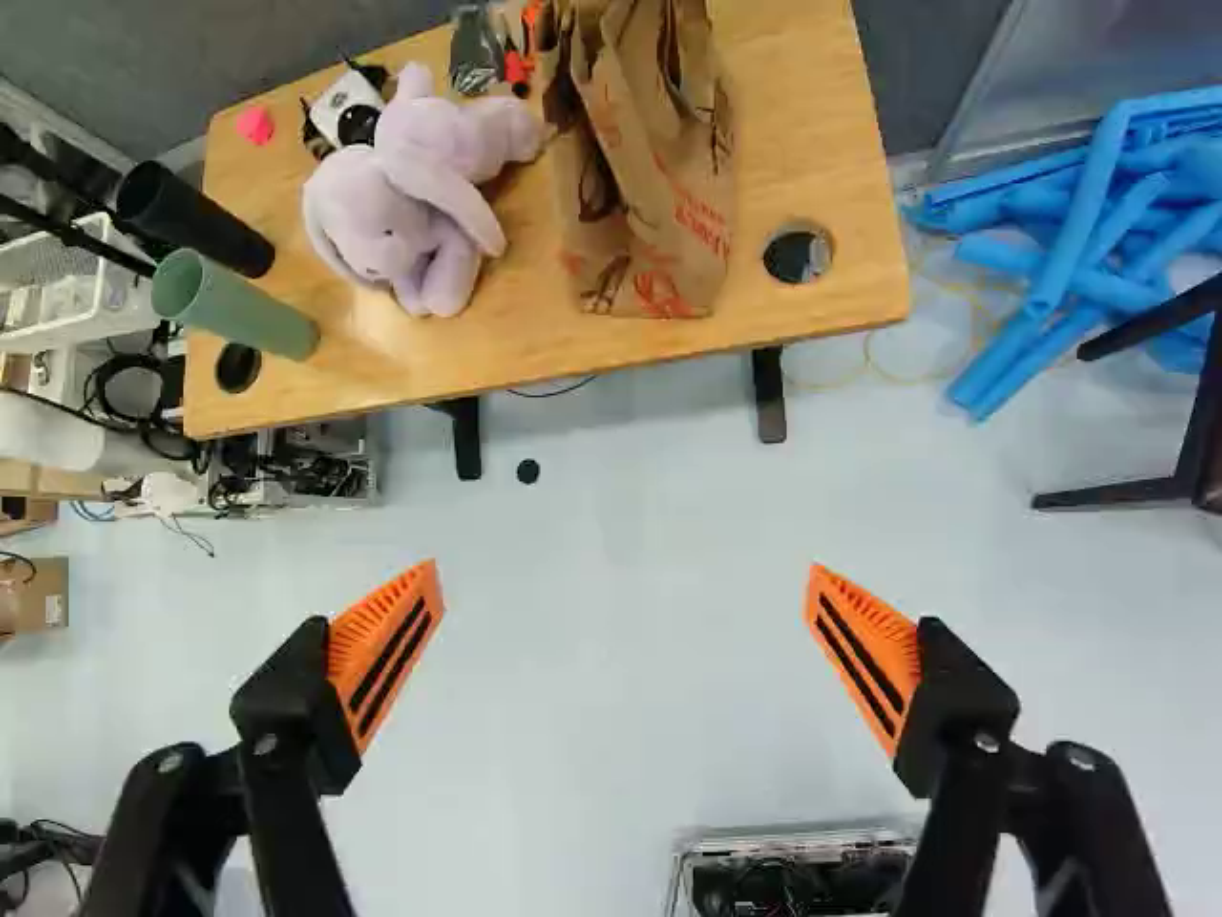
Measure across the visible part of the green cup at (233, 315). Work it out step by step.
True span ≈ 7.4 cm
Endpoints: (226, 337), (245, 281)
Span in pixels = √((245 - 226)² + (337 - 281)²) = 59 px
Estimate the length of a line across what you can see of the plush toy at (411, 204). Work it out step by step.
True span ≈ 25.6 cm
Endpoints: (367, 284), (467, 104)
Span in pixels = √((467 - 367)² + (284 - 104)²) = 206 px
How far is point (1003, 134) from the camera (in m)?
1.064
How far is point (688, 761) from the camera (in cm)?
115.8
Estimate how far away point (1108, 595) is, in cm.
101.9
